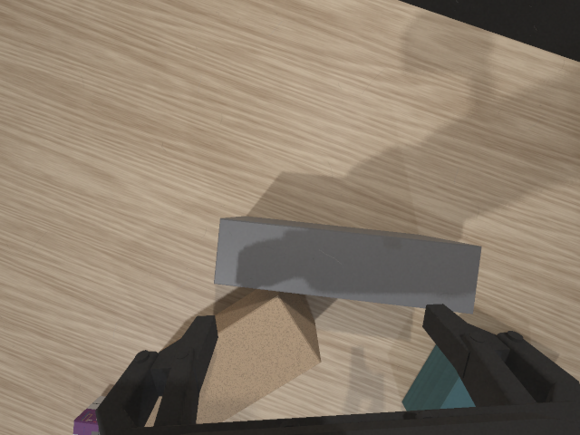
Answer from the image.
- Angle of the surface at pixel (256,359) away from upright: 90 degrees
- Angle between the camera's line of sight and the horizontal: 88 degrees
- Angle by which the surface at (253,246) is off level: 0 degrees
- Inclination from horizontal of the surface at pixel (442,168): 0 degrees
